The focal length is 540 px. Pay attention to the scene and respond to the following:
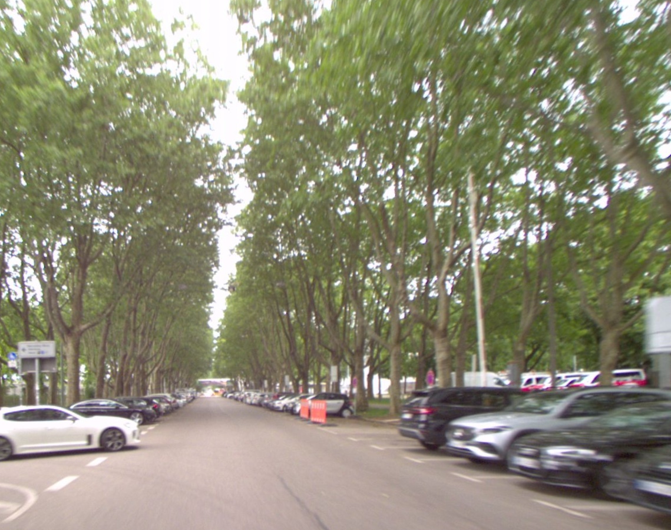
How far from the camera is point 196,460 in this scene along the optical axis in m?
11.6

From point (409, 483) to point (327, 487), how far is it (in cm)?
156

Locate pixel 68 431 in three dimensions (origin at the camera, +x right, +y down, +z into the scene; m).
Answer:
(-6.92, 4.15, 12.37)

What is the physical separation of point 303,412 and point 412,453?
15.3m

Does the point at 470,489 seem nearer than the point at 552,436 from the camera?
Yes

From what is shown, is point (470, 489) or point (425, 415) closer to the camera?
point (470, 489)

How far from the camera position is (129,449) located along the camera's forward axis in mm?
14396

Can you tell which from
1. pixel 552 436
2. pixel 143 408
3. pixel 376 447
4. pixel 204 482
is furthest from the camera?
pixel 143 408

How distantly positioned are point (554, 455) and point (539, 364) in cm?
7174

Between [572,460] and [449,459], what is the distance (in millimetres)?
5082

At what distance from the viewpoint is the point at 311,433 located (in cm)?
1905

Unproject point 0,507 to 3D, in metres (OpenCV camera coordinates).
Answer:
(-4.98, 3.53, 6.66)

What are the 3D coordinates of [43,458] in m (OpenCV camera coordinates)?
(-7.97, 5.11, 12.73)

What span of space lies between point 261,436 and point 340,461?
6.48 metres

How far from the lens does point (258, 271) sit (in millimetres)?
62075

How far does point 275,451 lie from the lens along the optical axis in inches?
524

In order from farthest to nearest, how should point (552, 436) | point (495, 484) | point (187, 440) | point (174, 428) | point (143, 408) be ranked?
point (143, 408)
point (174, 428)
point (187, 440)
point (552, 436)
point (495, 484)

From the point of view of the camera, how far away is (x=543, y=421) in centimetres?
1072

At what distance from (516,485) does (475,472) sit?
1425 mm

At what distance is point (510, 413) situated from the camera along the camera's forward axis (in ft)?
39.3

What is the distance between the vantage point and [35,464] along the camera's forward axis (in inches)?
457

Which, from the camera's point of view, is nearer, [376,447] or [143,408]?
[376,447]

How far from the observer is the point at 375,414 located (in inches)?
1352
